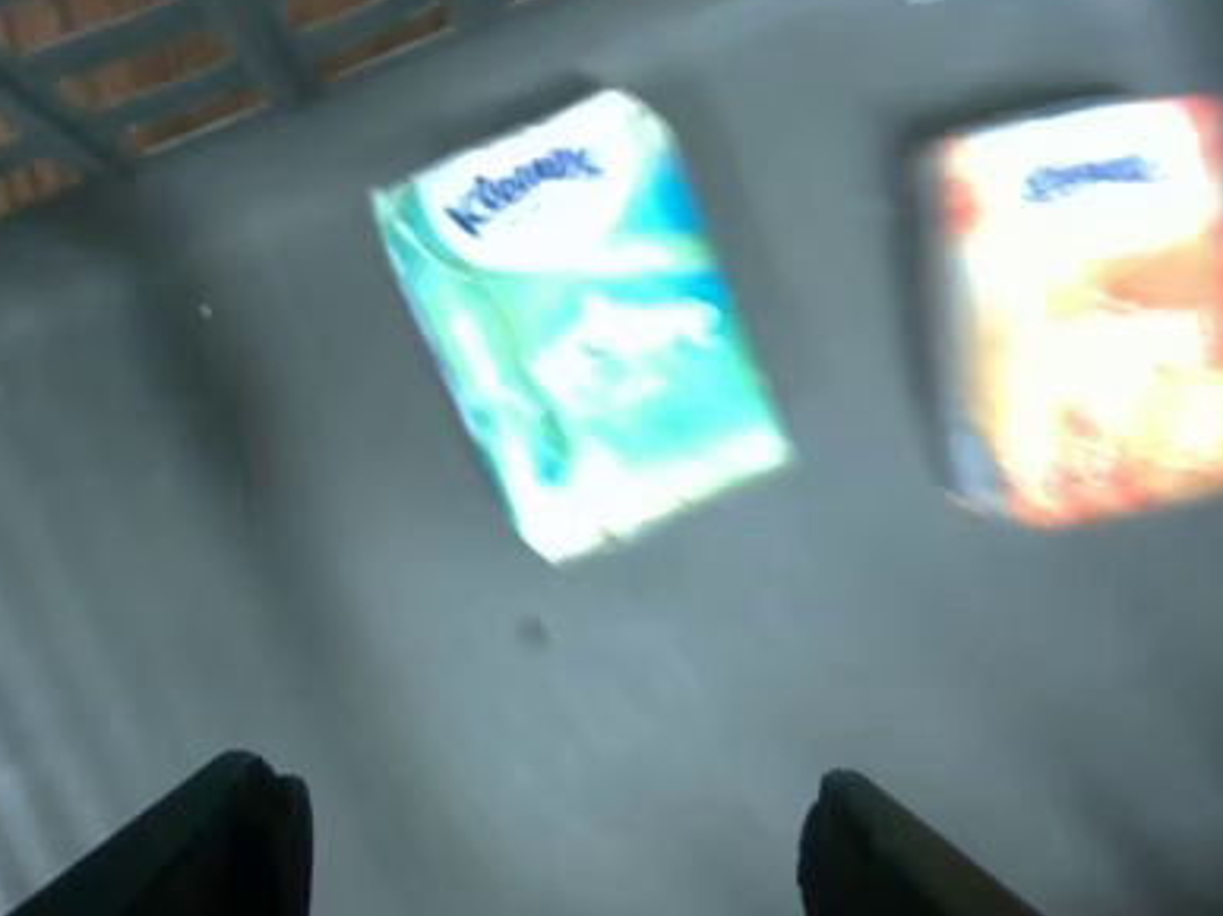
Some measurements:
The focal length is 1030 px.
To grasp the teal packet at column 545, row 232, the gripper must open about 2 inches.
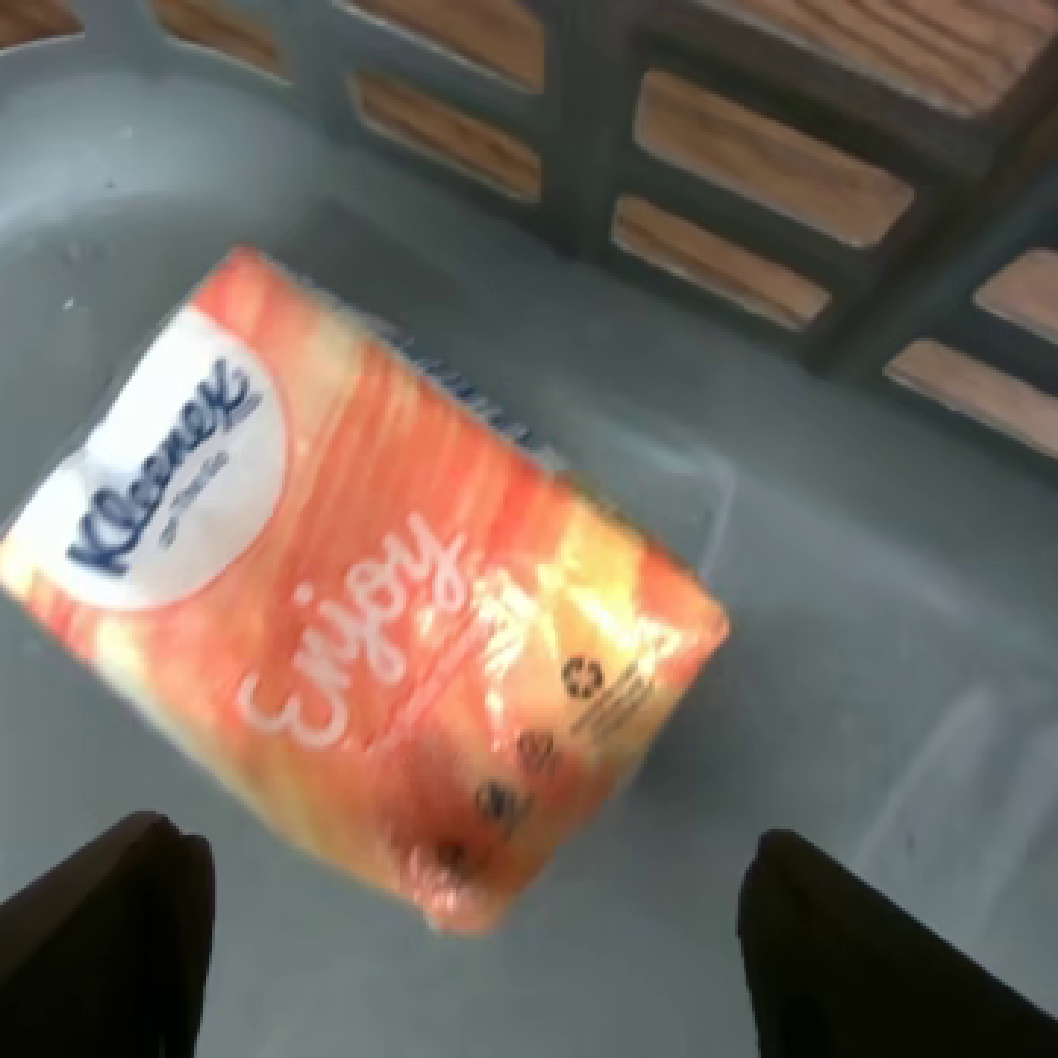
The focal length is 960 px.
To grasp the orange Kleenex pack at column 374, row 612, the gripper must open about 2 inches.
